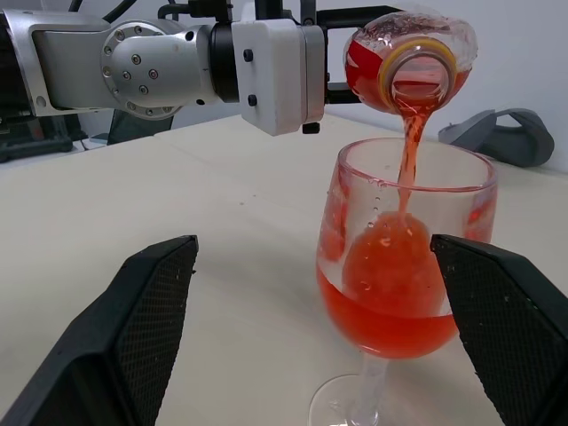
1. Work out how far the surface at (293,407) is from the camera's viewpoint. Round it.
0.24 meters
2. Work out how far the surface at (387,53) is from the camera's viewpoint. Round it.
0.14 meters
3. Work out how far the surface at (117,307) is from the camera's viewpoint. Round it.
0.06 meters
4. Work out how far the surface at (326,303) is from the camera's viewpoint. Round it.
0.17 meters
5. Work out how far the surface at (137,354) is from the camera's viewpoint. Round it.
0.06 meters
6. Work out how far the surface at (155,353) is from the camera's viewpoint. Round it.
0.07 meters
